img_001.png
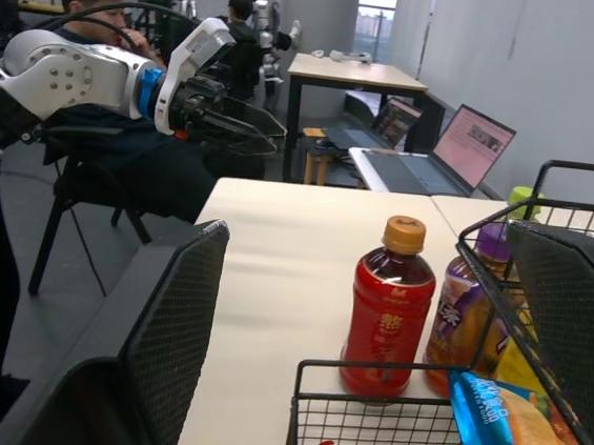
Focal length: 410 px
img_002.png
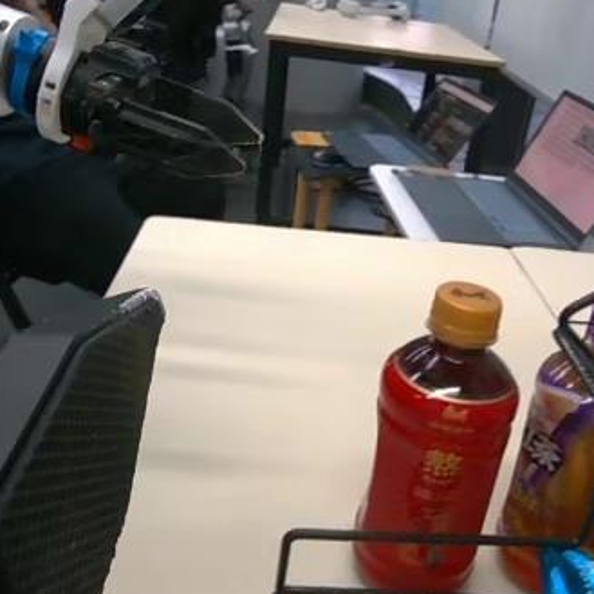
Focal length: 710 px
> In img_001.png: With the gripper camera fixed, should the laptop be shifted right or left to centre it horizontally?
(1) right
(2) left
2
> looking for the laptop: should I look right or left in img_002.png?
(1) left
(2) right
2
